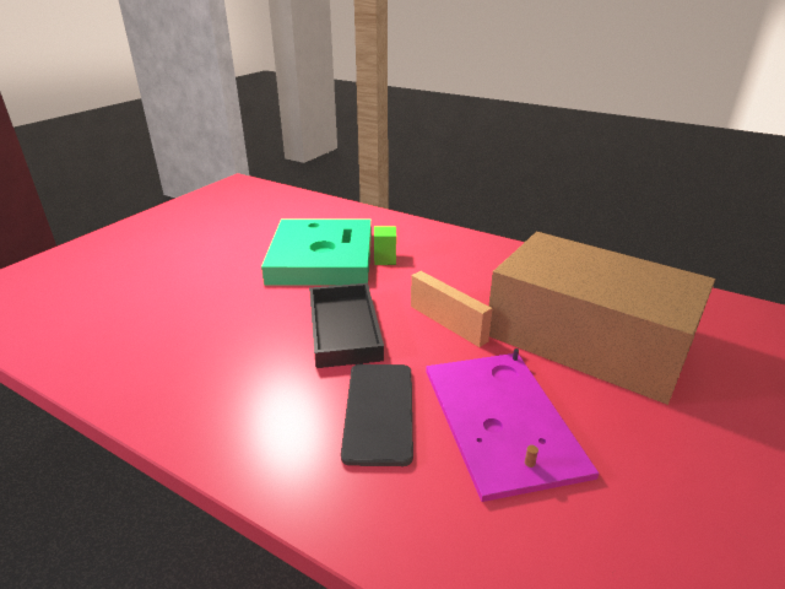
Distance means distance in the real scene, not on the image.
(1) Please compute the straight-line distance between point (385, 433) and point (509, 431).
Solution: 12.2cm
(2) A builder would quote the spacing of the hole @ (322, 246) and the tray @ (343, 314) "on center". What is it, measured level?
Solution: 17.8cm
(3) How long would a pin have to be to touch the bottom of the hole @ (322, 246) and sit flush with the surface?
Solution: 1.3cm
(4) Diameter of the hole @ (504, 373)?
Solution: 2.9cm
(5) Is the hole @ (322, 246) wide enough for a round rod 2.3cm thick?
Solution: yep
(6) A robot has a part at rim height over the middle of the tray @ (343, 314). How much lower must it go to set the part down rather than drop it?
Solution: 1.9cm
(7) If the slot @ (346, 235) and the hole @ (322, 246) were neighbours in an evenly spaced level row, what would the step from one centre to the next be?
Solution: 5.0cm
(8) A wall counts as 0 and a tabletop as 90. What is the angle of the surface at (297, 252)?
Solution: 90°
